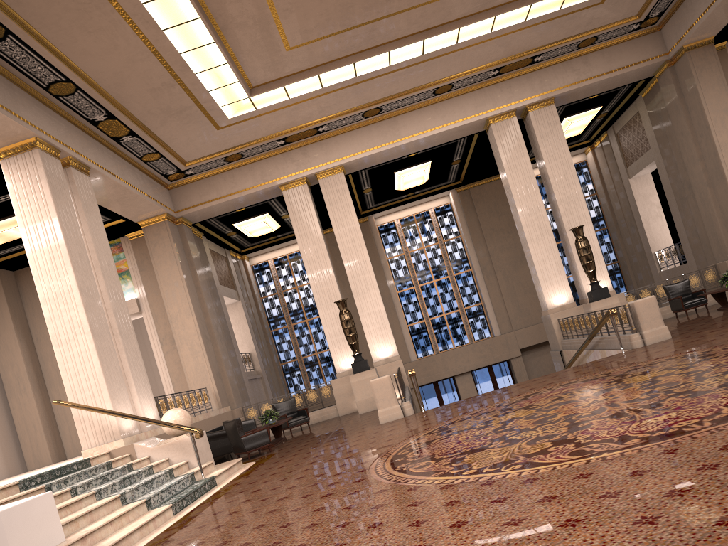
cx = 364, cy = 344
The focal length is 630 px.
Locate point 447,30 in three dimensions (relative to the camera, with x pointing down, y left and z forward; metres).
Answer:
(-6.61, -1.75, 13.16)

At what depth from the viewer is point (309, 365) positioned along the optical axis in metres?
24.1

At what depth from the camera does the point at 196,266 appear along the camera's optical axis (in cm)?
1703

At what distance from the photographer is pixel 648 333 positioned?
1096cm

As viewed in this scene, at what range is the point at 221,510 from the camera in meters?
7.13

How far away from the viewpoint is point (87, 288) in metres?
10.8

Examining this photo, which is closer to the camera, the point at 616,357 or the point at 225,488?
the point at 225,488

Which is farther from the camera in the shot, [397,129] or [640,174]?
[640,174]

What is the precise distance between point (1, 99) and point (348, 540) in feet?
30.2

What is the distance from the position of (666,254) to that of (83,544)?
1923 centimetres

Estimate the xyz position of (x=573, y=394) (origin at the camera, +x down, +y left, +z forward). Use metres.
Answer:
(0.62, -2.65, 7.92)

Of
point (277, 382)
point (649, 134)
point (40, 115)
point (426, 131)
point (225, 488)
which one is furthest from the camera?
point (277, 382)

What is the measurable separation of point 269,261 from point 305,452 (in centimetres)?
1494

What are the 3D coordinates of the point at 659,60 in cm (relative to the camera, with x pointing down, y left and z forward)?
(-727, -756, 1603)

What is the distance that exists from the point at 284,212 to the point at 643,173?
11.8 m

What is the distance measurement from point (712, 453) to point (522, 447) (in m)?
2.00

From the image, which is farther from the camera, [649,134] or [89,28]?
[649,134]

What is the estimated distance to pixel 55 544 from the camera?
239 inches

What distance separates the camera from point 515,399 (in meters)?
9.06

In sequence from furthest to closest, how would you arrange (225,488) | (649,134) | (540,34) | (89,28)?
(649,134)
(540,34)
(89,28)
(225,488)

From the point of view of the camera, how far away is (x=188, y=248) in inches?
667

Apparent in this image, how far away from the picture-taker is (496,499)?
418cm

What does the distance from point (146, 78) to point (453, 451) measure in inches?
365
